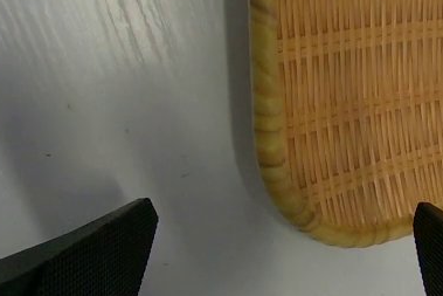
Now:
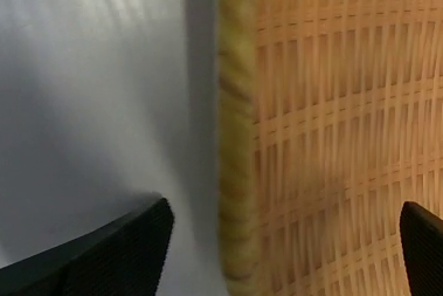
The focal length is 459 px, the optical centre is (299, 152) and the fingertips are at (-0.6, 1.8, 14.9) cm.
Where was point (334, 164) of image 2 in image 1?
[343, 86]
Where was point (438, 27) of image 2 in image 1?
out of view
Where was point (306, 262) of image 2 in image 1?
[326, 168]
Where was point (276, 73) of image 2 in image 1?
[293, 1]
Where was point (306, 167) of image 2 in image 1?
[321, 85]
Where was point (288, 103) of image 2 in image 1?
[303, 28]
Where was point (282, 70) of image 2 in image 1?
[297, 0]
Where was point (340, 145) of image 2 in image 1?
[348, 71]
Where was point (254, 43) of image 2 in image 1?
out of view
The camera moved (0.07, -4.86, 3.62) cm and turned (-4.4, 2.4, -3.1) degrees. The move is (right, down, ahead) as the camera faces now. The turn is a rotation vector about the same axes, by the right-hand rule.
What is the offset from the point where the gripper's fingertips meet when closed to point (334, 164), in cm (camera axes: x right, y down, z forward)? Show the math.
Same point in image 1: (343, 86)
Lens distortion: small
Corrected for the turn = (343, 86) rotated by (4.4, -2.4, 3.1) degrees = (329, 52)
Disparity in y = 52 - 164 = -112 px
Pixels from centre = 52 - 152 = -100 px
Depth = (focal length * move down - pixels from centre * move ahead) / disparity = (459 * (-4.86) - (-100) * 3.62) / (-112) = (-2230.74 - (-362)) / (-112) = -1868.74 / (-112) = 16.7 cm
Right of the camera = (x - centre x) * depth / focal length = (334 - 299) * 16.7 / 459 = 1.3 cm
Down from the camera = (y - centre y) * depth / focal length = (164 - 152) * 16.7 / 459 = 0.4 cm
From the fingertips = (right, down, depth) - fingertips = (1.3, 0.4, 16.7) - (-0.6, 1.8, 14.9) = (1.9, -1.4, 1.8) cm
Would the fingertips close on that exact spot? no
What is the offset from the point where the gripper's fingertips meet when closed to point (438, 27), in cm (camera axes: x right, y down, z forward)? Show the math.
Same point in image 1: out of view, so can't triangulate
Depth: about 16.9 cm
Right of the camera = (x - centre x) * depth / focal length = (438 - 299) * 16.9 / 459 = 5.1 cm
Down from the camera = (y - centre y) * depth / focal length = (27 - 152) * 16.9 / 459 = -4.6 cm
From the fingertips = (right, down, depth) - fingertips = (5.1, -4.6, 16.9) - (-0.6, 1.8, 14.9) = (5.7, -6.4, 2.0) cm
Would the fingertips close on that exact spot? no
